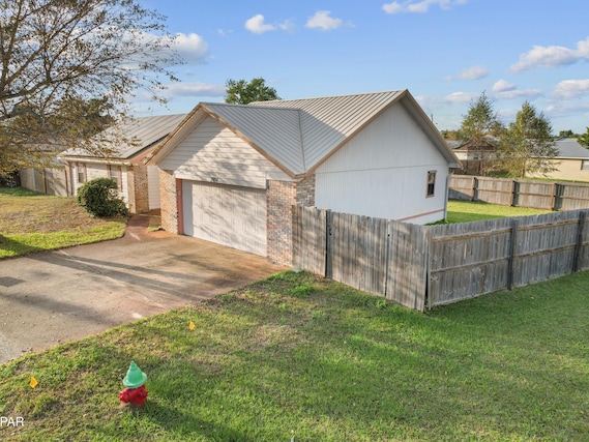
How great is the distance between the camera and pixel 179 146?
1511 centimetres

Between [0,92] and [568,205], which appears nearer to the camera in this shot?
[0,92]

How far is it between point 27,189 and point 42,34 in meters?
24.4

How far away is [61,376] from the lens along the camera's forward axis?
20.0 feet

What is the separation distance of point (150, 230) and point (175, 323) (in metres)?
9.58

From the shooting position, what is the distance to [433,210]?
19.0 metres

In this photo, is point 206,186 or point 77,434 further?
point 206,186

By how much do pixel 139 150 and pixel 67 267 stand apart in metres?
9.81

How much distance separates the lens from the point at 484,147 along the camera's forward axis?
4642 cm

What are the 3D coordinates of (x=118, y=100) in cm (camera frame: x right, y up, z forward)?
(-568, 387, 1301)

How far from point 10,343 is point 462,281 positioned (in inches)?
356

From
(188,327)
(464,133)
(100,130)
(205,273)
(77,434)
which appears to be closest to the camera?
(77,434)

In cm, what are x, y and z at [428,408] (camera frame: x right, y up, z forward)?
(176, -248, 549)

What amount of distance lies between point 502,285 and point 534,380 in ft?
13.3

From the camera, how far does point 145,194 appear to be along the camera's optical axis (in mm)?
20792

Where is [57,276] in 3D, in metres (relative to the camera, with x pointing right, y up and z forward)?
(-6.51, -1.53, 11.01)

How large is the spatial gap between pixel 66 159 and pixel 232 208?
55.1 feet

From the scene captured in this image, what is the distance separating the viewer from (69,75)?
12283mm

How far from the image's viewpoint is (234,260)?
498 inches

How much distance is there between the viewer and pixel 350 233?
9904 mm

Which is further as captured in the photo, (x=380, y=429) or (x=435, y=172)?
(x=435, y=172)

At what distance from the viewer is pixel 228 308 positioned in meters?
8.85

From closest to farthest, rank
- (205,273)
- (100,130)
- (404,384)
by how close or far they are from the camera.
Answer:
(404,384), (205,273), (100,130)
